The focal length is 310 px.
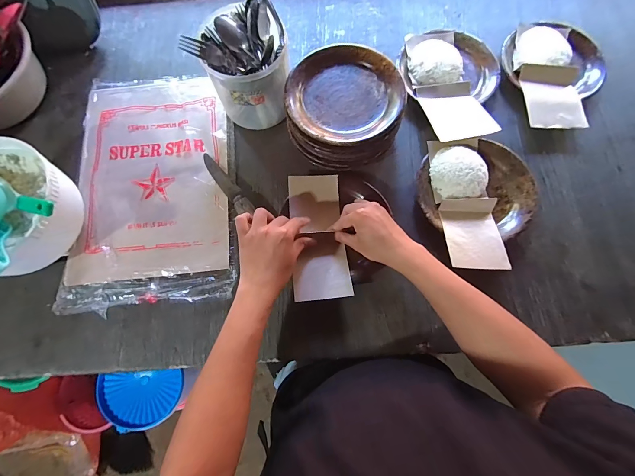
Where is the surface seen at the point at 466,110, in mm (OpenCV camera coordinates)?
(264, -227, 550)

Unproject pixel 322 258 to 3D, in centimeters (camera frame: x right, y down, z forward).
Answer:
(0.7, 3.2, 49.9)

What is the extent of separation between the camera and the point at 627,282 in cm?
50.0

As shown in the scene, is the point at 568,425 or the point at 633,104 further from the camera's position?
the point at 633,104

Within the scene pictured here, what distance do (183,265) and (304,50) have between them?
0.49 meters

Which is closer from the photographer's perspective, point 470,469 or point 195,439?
point 470,469

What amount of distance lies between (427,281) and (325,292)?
147mm

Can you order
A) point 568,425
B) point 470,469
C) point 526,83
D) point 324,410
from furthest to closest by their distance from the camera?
point 526,83 > point 324,410 > point 568,425 > point 470,469

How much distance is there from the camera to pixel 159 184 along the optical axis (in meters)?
0.56

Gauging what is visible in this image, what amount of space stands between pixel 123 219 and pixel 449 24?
29.53 inches

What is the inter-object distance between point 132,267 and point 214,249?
0.452ft

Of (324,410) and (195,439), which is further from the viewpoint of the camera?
(324,410)

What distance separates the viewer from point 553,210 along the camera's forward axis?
1.716 ft

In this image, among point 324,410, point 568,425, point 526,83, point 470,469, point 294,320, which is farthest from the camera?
point 526,83

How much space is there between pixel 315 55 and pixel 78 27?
499 mm

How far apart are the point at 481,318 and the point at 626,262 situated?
1.091 feet

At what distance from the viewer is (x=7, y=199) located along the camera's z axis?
0.47m

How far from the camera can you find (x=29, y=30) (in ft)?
1.93

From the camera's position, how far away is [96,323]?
1.611 feet

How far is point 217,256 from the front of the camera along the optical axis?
0.52 metres

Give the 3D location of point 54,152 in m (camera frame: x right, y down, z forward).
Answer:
(-0.481, -0.155, 0.567)

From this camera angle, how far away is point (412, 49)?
599 millimetres

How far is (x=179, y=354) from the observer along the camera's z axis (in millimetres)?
479
